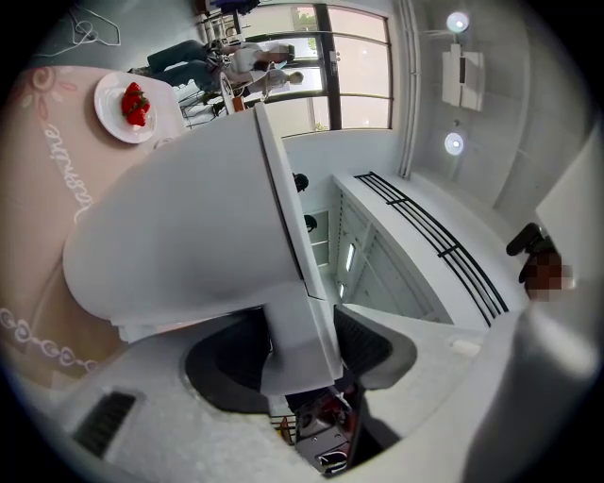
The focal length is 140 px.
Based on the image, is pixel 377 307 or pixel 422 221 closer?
pixel 422 221

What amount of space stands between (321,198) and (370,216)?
2.152 m

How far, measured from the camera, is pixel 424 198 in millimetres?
2903

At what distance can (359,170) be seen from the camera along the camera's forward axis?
388.4cm

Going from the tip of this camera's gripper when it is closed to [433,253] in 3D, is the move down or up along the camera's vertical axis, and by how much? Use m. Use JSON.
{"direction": "down", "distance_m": 0.172}

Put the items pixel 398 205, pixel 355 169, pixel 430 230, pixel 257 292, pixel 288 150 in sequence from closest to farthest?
pixel 257 292, pixel 430 230, pixel 398 205, pixel 288 150, pixel 355 169

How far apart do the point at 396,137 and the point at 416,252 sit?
3.780m

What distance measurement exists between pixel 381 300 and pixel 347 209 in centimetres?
261.4

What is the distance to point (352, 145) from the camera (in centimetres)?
338.0

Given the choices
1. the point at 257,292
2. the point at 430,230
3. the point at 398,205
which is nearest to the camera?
the point at 257,292

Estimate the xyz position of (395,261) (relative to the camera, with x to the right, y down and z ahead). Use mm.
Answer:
(1752, 430, 2376)

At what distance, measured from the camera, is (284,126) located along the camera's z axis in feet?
9.940

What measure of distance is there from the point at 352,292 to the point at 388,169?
451.7 cm

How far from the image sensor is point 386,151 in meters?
3.568

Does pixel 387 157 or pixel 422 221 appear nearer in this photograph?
pixel 422 221

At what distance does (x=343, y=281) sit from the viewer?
5.820 meters

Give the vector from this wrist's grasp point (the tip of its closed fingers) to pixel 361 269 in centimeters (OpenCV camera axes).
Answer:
(175.1, 84.9, 387.2)

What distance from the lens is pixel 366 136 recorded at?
10.592ft

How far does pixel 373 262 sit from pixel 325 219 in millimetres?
2344

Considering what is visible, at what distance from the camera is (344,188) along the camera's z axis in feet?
10.759

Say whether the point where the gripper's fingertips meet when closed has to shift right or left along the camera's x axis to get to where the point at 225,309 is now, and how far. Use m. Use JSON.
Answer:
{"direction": "left", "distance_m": 0.057}

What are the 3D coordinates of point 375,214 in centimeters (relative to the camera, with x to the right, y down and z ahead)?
(132.3, -44.4, 241.0)

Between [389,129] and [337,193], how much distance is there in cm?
254.2

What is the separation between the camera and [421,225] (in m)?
2.249

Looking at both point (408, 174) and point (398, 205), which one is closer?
point (398, 205)

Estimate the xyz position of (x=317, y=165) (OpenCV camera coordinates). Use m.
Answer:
(0.412, -2.002, 3.613)

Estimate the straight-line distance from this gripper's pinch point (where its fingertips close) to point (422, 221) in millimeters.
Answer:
3277
